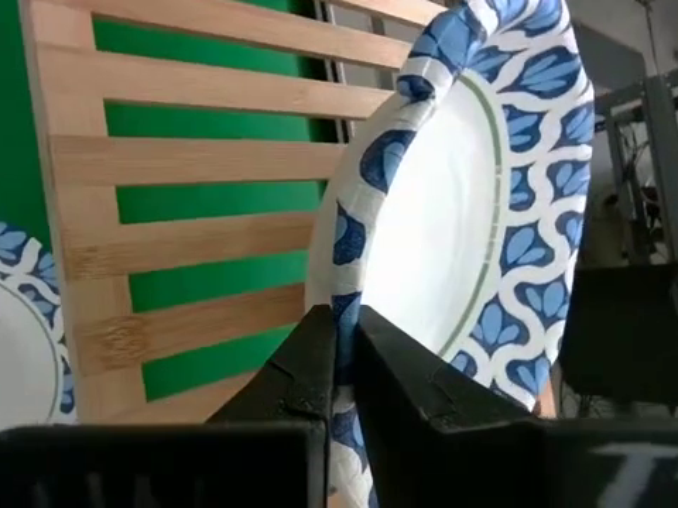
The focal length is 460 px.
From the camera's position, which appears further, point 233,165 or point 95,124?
point 233,165

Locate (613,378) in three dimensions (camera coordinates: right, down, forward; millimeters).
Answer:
(1426, 651, 2466)

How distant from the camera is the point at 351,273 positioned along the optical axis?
96 mm

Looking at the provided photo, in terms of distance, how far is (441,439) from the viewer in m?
0.057

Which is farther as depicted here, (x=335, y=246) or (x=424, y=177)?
(x=424, y=177)

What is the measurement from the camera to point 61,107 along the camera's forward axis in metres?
0.116

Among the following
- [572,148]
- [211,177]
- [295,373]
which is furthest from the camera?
[572,148]

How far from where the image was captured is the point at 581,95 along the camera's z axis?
0.174 meters

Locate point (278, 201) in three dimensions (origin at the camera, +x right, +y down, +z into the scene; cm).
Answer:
(-4.6, -4.0, 34.7)

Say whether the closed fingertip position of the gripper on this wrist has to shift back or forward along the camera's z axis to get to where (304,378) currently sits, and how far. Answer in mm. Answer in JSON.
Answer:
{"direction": "back", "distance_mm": 40}

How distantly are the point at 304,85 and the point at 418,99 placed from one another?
0.083 meters

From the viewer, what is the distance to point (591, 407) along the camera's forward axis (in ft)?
9.169

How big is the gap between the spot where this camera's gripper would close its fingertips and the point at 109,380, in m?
0.067

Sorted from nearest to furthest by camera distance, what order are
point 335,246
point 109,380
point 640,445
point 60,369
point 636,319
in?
point 640,445 < point 335,246 < point 109,380 < point 60,369 < point 636,319

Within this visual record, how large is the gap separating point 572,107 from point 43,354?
0.270m

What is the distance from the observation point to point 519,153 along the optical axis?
18.4 centimetres

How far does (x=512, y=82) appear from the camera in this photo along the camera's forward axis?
0.546ft

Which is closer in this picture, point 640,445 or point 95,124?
point 640,445

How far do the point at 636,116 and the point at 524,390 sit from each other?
3490 mm

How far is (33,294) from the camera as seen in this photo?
0.734 feet

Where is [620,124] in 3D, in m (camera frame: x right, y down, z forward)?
(1.861, -0.857, 3.141)

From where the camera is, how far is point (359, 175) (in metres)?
0.098

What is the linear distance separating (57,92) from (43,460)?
0.115 m

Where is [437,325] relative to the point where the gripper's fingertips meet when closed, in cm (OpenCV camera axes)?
(3.4, 0.9, 6.9)

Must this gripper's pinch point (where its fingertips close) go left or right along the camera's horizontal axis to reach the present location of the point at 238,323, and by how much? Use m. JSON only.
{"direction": "left", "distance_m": 0.036}

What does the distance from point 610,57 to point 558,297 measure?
12.489 feet

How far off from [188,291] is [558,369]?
9.242ft
